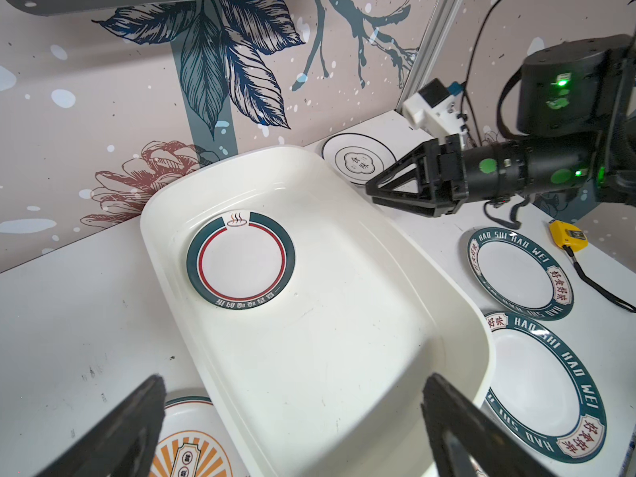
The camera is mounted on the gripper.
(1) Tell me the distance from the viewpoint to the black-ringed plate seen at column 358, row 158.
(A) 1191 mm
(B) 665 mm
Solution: B
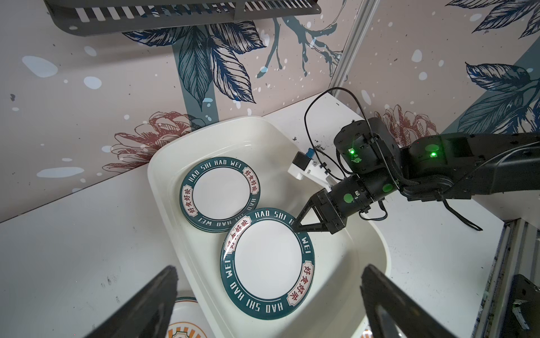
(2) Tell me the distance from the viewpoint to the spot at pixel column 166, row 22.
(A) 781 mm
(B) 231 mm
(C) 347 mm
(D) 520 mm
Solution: B
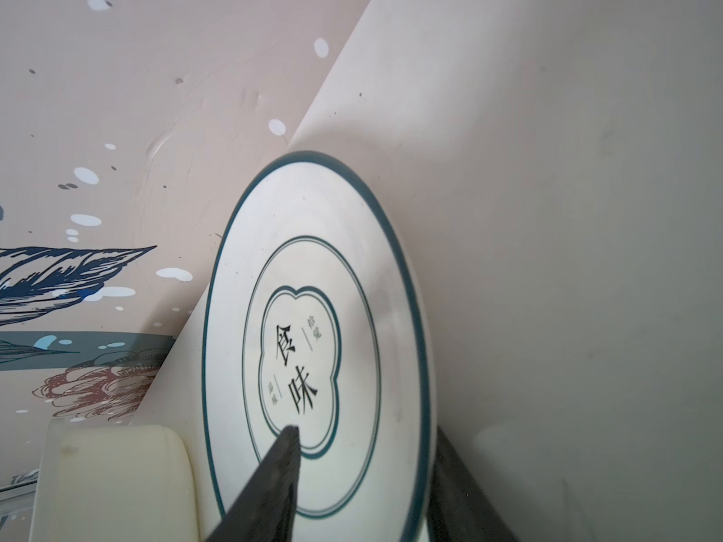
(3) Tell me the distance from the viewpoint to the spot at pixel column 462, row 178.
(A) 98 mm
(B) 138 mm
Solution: A
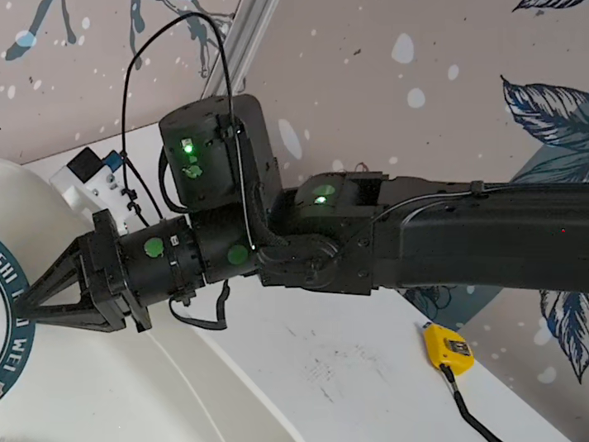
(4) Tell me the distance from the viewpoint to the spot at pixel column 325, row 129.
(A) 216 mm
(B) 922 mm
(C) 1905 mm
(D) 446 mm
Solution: B
